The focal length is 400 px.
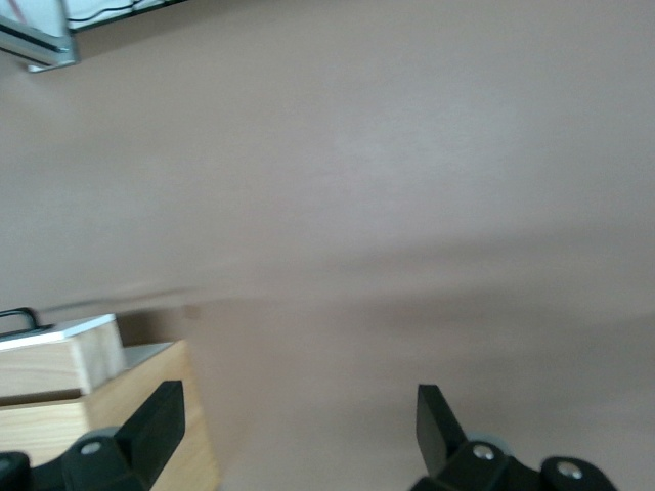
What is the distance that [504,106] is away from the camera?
1.616ft

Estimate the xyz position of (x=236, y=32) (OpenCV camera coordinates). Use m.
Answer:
(-0.130, -0.300, 0.549)

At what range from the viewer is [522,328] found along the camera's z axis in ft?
1.724

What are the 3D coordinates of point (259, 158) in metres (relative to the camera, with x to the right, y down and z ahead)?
(-0.101, -0.128, 0.568)

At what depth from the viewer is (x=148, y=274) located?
63.4cm

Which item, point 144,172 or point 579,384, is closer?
point 579,384

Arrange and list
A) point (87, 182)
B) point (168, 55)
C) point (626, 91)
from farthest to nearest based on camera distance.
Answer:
point (87, 182)
point (168, 55)
point (626, 91)

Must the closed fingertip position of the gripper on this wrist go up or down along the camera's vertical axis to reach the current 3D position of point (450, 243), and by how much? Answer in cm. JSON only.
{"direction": "up", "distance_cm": 6.4}

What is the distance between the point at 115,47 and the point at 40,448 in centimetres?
55.4

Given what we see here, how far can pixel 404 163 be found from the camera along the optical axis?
20.76 inches

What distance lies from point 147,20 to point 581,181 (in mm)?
636

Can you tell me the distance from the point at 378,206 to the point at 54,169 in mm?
532

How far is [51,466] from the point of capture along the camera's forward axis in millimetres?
104

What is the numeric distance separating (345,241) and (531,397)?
1.088ft

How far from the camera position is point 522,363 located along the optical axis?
53.2 centimetres

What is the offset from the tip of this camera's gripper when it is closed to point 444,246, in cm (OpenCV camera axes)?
(16.5, -6.1, 36.8)

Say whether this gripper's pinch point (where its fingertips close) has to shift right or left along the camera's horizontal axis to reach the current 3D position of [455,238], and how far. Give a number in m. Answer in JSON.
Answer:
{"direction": "right", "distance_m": 0.178}

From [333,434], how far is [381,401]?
0.316 ft

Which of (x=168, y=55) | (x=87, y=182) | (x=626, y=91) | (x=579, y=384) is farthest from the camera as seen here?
(x=87, y=182)

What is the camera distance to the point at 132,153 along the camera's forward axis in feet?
2.001

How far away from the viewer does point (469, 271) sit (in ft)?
1.737

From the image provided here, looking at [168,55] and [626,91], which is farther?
[168,55]

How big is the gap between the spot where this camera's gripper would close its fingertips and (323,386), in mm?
460

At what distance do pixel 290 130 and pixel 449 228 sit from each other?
0.257 meters

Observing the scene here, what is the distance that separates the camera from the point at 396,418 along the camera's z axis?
0.581 metres

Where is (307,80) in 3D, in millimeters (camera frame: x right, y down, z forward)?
(-31, -228, 539)
